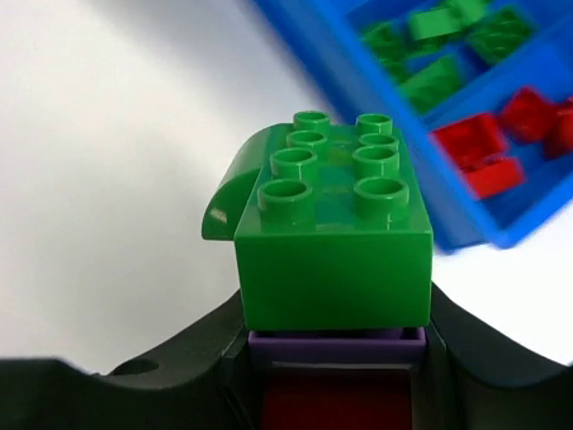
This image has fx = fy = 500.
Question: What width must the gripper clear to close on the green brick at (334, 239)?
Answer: Approximately 3.2 cm.

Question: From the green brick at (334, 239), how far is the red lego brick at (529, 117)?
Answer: Approximately 32.3 cm.

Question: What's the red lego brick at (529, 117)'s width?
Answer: Approximately 3.7 cm.

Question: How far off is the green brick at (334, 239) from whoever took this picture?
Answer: Approximately 8.0 cm.

